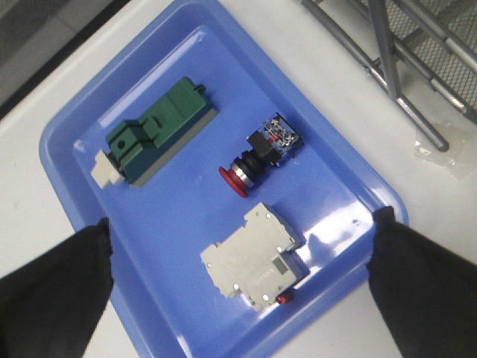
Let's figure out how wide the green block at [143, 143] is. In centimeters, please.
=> Roughly 5 centimeters
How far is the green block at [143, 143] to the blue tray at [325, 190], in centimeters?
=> Roughly 18 centimeters
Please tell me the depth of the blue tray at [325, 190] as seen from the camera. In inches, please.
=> Roughly 13 inches
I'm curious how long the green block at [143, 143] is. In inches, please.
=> Roughly 5 inches
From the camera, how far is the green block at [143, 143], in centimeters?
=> Roughly 35 centimeters
